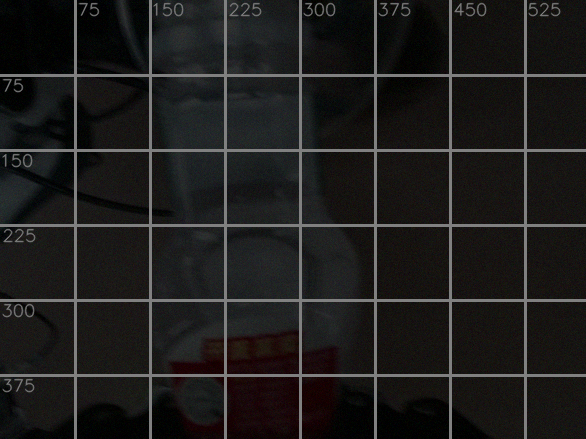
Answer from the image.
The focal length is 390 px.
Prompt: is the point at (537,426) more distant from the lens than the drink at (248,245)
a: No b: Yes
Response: b

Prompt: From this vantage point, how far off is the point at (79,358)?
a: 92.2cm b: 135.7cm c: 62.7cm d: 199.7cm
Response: a

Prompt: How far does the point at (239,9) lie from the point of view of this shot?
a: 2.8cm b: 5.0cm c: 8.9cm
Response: c

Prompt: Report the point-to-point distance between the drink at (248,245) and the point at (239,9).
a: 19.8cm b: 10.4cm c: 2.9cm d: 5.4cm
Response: d

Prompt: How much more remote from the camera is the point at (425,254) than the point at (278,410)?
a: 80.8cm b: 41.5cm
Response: b

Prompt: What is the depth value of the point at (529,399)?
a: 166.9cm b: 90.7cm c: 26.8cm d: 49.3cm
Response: d

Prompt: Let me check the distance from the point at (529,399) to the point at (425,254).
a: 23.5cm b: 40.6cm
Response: a

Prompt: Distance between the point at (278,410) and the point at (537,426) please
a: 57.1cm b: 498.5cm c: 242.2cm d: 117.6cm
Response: a

